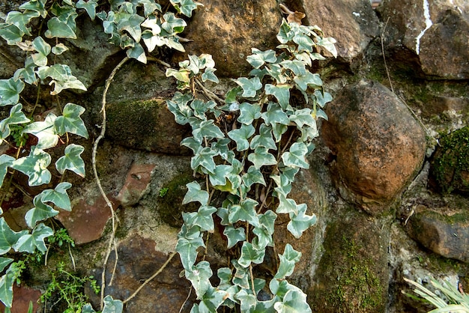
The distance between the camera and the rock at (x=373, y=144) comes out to 91 cm.
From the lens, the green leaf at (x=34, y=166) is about 85 cm away.
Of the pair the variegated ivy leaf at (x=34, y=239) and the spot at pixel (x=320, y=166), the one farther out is the spot at pixel (x=320, y=166).
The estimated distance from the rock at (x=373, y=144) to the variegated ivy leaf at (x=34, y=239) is 58 cm.
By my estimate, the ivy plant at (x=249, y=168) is 91 cm from the camera.
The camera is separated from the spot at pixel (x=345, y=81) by 99 cm.
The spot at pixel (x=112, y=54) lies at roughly 92 cm from the camera.
